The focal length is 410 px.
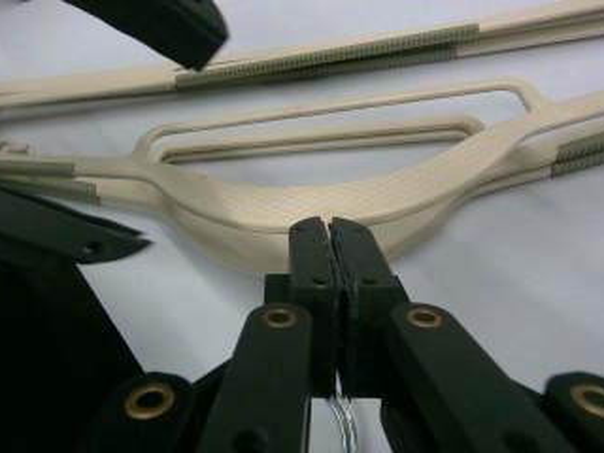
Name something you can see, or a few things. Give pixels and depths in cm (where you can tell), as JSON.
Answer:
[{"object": "metal hook", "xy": [342, 419], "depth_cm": 13.8}, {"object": "hanger", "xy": [344, 193]}]

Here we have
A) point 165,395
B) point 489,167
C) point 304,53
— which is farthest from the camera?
point 304,53

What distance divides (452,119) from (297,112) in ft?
0.237

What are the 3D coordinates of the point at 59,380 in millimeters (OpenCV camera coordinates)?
(-98, 63, 163)

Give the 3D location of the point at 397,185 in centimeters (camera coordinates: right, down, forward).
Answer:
(2.4, -1.0, 10.6)

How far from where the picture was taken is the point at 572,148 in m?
0.164

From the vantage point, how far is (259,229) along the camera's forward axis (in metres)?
0.114

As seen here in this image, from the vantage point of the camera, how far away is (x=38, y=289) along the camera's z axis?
7.18 inches

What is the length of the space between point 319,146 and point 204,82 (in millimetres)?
78

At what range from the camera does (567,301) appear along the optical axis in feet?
0.476

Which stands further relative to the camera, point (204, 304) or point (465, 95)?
point (465, 95)

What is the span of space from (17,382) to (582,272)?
224 mm

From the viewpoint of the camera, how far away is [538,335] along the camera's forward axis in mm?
142

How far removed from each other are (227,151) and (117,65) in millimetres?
107

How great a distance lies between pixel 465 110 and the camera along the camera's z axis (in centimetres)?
18.9

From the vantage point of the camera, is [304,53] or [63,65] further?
[63,65]

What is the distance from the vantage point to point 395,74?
20.6 centimetres

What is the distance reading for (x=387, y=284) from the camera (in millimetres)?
75
